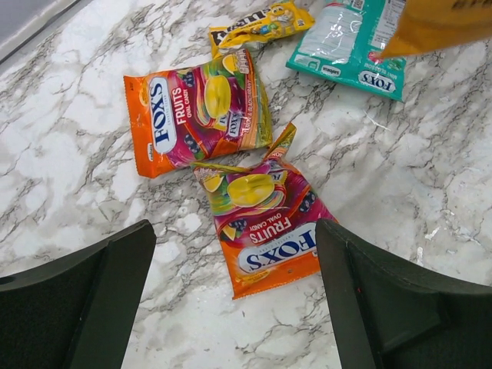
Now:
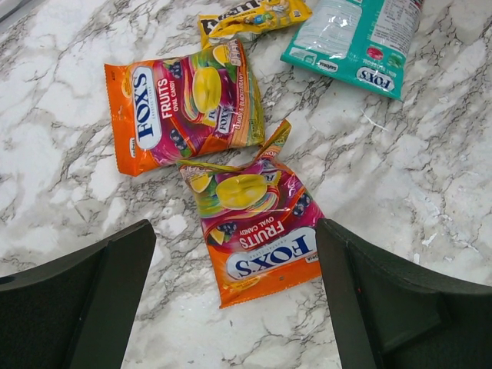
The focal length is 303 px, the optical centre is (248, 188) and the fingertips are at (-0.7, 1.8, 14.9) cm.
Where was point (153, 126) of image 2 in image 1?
[168, 131]
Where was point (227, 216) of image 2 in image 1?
[238, 213]
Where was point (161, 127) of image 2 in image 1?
[176, 133]
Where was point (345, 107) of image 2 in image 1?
[348, 109]
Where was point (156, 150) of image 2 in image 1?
[172, 154]
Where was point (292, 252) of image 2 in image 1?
[299, 246]
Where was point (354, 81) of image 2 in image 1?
[357, 84]
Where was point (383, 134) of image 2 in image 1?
[385, 133]
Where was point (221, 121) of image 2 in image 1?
[231, 126]
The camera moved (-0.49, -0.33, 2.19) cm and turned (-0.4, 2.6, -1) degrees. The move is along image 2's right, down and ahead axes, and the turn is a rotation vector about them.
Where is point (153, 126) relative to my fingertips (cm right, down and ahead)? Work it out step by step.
In image 1: (168, 131)
Lens distortion: small
Corrected for the turn = (168, 131) rotated by (0.4, -2.6, 1) degrees = (154, 127)
Disparity in x = 154 − 153 = 1 px, too small to triangulate
Depth by eye ≈ 31.6 cm
Right of the camera = (x − centre x) × depth ÷ focal length = (153 − 248) × 31.6 ÷ 303 = -9.9 cm
Down from the camera = (y − centre y) × depth ÷ focal length = (126 − 188) × 31.6 ÷ 303 = -6.5 cm
Offset = (right, down, depth) − fingertips = (-9.9, -6.5, 31.6) − (-0.7, 1.8, 14.9) = (-9.2, -8.3, 16.7) cm
Is that point where the fingertips would close? no
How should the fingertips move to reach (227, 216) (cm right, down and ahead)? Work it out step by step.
In image 1: (238, 213)
Lens distortion: small
Corrected for the turn = (238, 213) rotated by (0.4, -2.6, 1) degrees = (224, 211)
Disparity in y = 211 − 216 = -5 px, too small to triangulate
Depth by eye ≈ 27.9 cm
Right of the camera = (x − centre x) × depth ÷ focal length = (227 − 248) × 27.9 ÷ 303 = -1.9 cm
Down from the camera = (y − centre y) × depth ÷ focal length = (216 − 188) × 27.9 ÷ 303 = 2.6 cm
Offset = (right, down, depth) − fingertips = (-1.9, 2.6, 27.9) − (-0.7, 1.8, 14.9) = (-1.2, 0.8, 13.0) cm
Is that point where the fingertips would close? no
